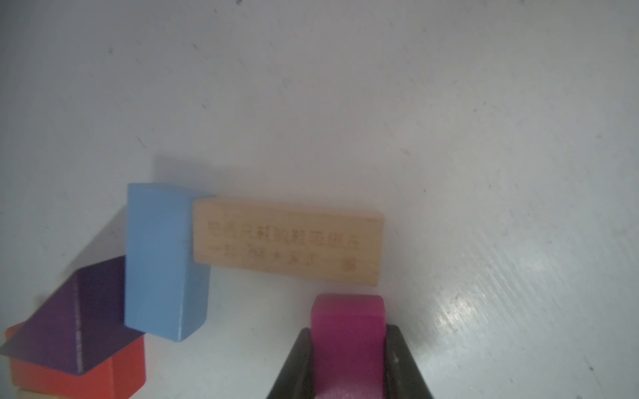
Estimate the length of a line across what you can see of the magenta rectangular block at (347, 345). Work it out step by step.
Actual size ≈ 2.5 cm
Opposite edges: (312, 345), (384, 347)
Apparent size = √((384 − 312)² + (347 − 345)²) = 72 px
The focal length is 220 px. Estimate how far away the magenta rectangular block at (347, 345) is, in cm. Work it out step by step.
Depth = focal length × actual size / apparent size = 220 × 2.5 / 72 = 7.6 cm
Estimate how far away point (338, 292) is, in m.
0.095
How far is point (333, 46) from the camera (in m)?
0.083
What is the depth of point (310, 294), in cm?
9.7
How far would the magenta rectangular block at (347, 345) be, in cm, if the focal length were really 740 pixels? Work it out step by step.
Depth = focal length × actual size / apparent size = 740 × 2.5 / 72 = 25.7 cm
